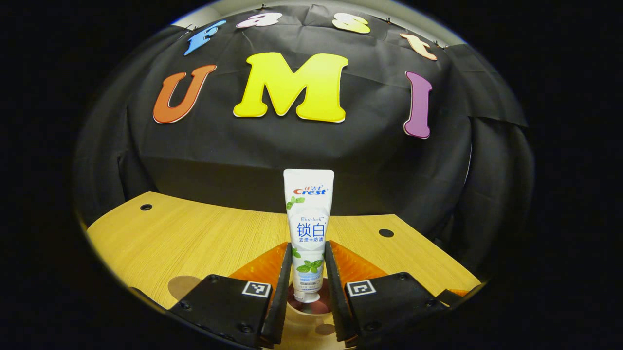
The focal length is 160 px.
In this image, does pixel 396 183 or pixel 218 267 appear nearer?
pixel 218 267

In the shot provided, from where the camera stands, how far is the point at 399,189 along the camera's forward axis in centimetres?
50.7

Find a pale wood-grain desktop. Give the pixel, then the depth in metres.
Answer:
(204, 233), 0.310 metres

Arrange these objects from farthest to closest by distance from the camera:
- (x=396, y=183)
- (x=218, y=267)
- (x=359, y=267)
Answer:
1. (x=396, y=183)
2. (x=218, y=267)
3. (x=359, y=267)

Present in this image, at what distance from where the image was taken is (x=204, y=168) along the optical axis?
1.375ft

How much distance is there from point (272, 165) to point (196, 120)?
325 millimetres

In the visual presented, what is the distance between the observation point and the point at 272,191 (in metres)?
0.476

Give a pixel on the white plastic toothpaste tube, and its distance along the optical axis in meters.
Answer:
(307,228), 0.117 meters

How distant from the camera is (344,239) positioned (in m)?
0.389

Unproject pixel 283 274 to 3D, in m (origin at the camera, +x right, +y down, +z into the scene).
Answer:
(-0.018, 0.073, 0.086)

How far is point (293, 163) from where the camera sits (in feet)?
1.499

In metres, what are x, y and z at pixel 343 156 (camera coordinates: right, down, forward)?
(0.107, -0.081, 0.470)

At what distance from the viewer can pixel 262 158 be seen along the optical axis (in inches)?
17.39

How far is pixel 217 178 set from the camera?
0.436 m

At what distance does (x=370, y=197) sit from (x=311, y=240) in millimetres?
444

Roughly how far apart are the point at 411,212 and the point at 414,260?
303 mm

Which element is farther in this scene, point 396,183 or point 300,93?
point 396,183

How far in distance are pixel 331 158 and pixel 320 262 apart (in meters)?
0.383

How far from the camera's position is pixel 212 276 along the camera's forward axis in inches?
2.46
